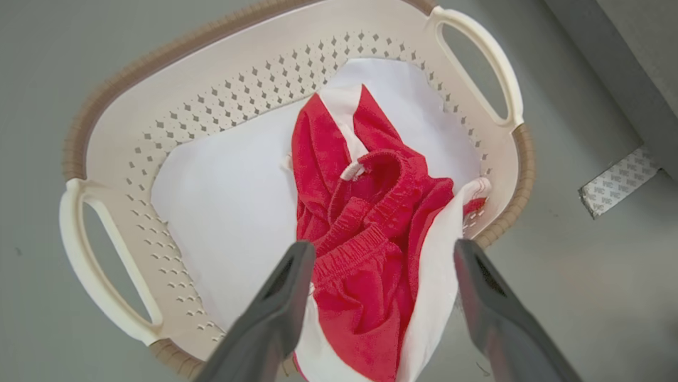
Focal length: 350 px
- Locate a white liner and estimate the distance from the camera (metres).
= x=228, y=187, 0.344 m
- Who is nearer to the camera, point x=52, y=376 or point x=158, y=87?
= point x=158, y=87
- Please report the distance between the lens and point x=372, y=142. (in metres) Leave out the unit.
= 0.315
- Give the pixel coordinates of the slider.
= no slider in this image
